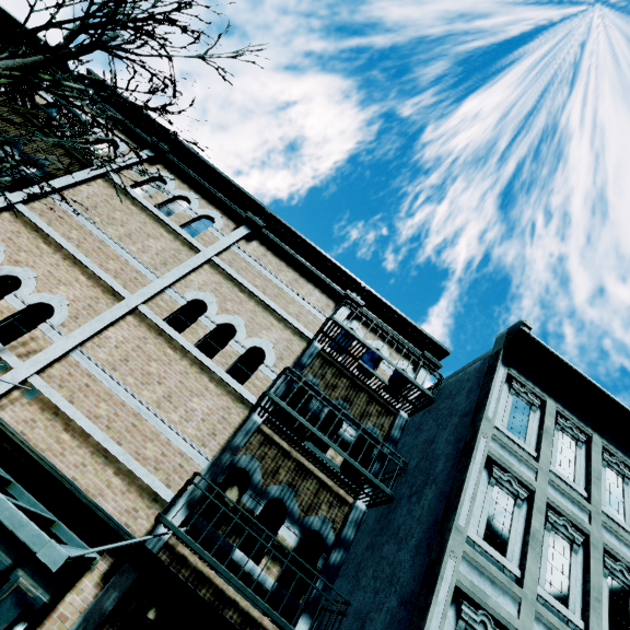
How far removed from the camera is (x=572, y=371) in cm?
1063

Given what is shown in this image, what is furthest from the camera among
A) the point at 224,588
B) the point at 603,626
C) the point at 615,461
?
the point at 615,461

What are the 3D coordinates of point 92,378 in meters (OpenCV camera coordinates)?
(-4.58, 1.32, 7.20)

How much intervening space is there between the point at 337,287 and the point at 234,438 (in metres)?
5.52

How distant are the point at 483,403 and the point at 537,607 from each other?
14.1ft

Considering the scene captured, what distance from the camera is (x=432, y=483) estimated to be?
9.03m

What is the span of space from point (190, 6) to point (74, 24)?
2.51 metres

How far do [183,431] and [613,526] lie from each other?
10617mm

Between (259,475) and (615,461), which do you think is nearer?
(259,475)

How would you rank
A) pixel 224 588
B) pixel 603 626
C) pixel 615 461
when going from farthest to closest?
pixel 615 461, pixel 603 626, pixel 224 588

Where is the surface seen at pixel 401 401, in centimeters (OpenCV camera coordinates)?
(228, 229, 912)

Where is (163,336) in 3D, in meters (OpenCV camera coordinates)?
(-3.57, 0.51, 8.25)

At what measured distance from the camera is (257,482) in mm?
7219

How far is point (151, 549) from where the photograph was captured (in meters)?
5.92

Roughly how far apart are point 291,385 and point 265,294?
281cm

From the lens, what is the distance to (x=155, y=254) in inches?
372

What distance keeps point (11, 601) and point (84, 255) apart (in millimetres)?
6808

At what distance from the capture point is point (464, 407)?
10.5 meters

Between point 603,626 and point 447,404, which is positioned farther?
point 447,404

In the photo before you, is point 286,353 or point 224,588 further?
point 286,353

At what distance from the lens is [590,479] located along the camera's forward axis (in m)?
9.21

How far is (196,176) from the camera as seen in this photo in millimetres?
11388

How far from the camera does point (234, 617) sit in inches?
234
